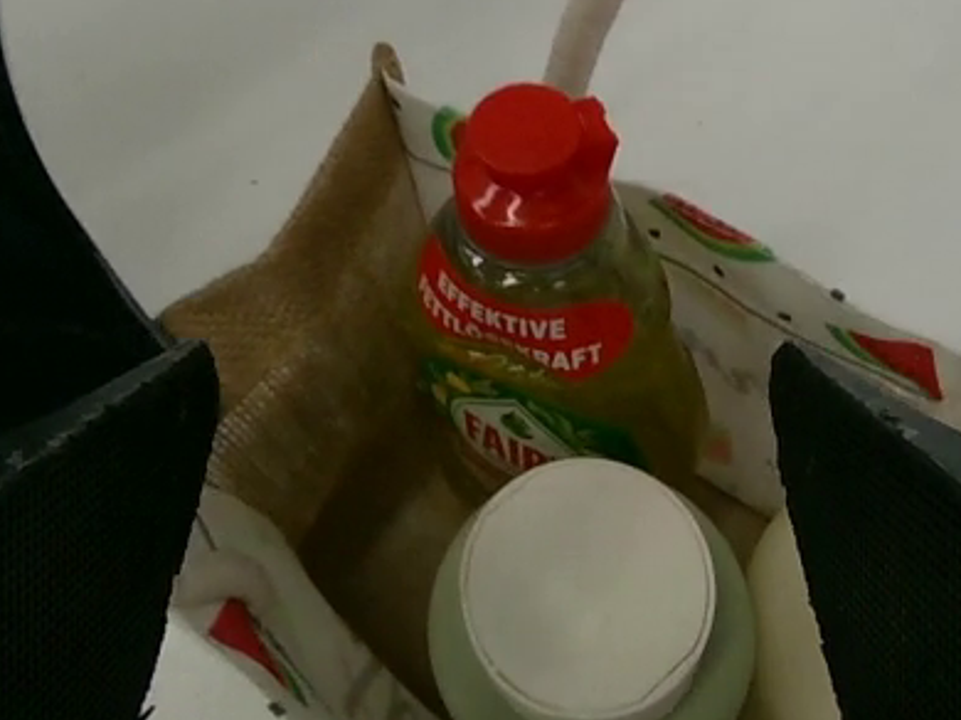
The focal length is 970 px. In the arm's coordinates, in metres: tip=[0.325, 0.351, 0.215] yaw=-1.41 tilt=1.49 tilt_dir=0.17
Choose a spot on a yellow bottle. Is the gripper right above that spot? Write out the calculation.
Yellow bottle: at (540, 343)
Spot straight below the gripper: (504, 469)
Offset right in the picture ≈ 0.008 m
Offset up in the picture ≈ 0.022 m
Picture right, in the arm's axes = (cos(yaw), sin(yaw)) = (cos(-1.41), sin(-1.41)) = (0.160, -0.987)
Picture up, in the arm's axes = (-sin(yaw), cos(yaw)) = (0.987, 0.160)
Move = offset right × picture right + offset up × picture up = 0.008 × (0.160, -0.987) + 0.022 × (0.987, 0.160) = (0.023, -0.004) m
New position = tip + move = (0.325, 0.351) + (0.023, -0.004) = (0.348, 0.347) m
Length of the move = √(0.023² + (-0.004)²) = 0.023 m
Lined up (within 0.02 m)? 0.023 ≥ 0.02, so no
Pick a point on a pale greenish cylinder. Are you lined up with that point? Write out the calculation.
Pale greenish cylinder: at (590, 627)
Spot straight below the gripper: (504, 469)
Offset right in the picture ≈ 0.015 m
Offset up in the picture ≈ -0.030 m
Picture right, in the arm's axes = (cos(yaw), sin(yaw)) = (cos(-1.41), sin(-1.41)) = (0.160, -0.987)
Picture up, in the arm's axes = (-sin(yaw), cos(yaw)) = (0.987, 0.160)
Move = offset right × picture right + offset up × picture up = 0.015 × (0.160, -0.987) + (-0.030) × (0.987, 0.160) = (-0.027, -0.020) m
New position = tip + move = (0.325, 0.351) + (-0.027, -0.020) = (0.298, 0.331) m
Length of the move = √((-0.027)² + (-0.020)²) = 0.034 m
Lined up (within 0.02 m)? 0.034 ≥ 0.02, so no
